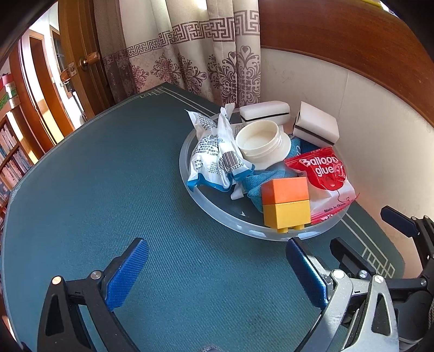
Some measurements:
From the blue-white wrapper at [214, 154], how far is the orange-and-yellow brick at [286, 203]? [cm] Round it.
8 centimetres.
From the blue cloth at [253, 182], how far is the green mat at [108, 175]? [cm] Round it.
23 centimetres.
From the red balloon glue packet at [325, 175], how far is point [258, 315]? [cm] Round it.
15 centimetres.
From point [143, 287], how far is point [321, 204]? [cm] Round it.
19 centimetres.
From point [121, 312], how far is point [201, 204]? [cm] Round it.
15 centimetres.
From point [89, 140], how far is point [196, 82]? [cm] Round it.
31 centimetres.
